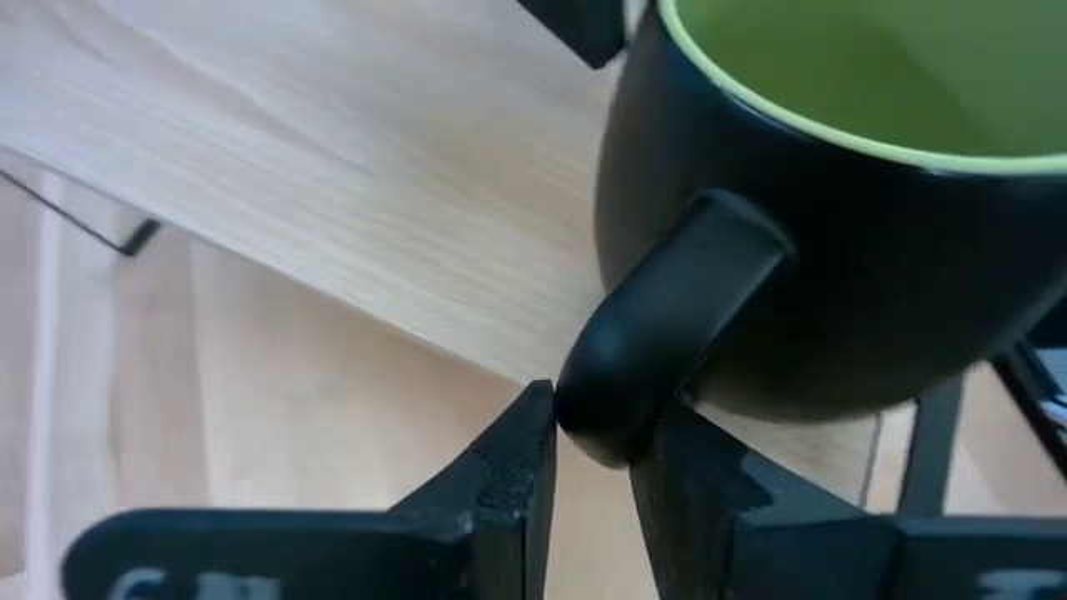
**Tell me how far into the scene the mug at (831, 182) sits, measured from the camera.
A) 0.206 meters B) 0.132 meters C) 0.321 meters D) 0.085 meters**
D

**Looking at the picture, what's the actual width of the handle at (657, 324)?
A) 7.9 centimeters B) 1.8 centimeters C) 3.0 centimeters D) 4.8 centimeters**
B

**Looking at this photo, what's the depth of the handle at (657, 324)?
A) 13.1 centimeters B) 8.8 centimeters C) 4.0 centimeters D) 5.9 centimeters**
B

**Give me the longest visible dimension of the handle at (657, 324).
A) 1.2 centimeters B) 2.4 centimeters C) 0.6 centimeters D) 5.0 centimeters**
D

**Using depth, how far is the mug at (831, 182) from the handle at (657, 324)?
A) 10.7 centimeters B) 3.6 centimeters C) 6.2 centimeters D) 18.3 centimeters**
B

